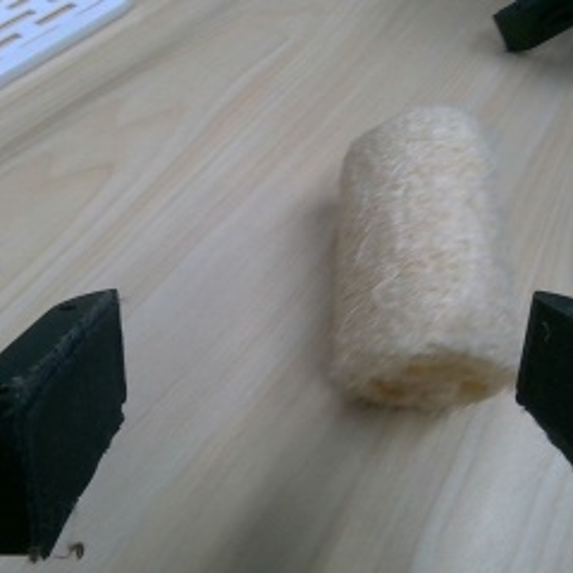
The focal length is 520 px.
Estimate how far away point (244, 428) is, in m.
0.15
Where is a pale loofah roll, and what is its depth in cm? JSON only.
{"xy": [426, 328], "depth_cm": 11.8}
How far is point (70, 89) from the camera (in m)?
0.21
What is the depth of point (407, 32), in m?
0.26
